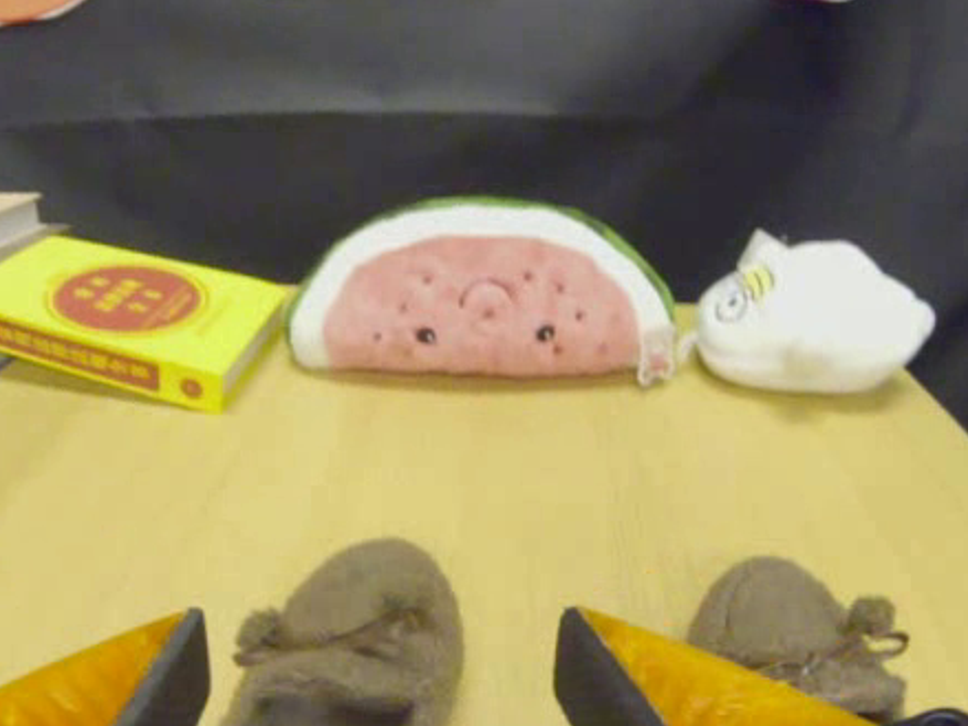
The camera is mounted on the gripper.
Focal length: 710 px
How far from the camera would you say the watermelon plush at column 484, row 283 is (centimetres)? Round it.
Around 52cm
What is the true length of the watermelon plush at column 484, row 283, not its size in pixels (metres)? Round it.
Around 0.29m
